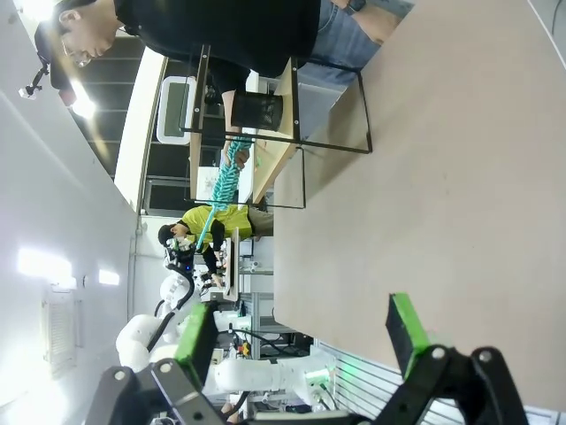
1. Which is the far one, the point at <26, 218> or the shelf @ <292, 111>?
point at <26, 218>
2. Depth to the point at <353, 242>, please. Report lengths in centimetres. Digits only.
65.4
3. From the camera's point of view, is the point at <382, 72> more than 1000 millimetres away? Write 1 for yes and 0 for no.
0
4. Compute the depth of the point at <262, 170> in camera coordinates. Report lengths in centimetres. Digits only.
80.9
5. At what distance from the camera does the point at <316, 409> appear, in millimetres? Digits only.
970
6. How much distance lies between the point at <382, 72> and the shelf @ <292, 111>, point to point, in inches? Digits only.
7.7
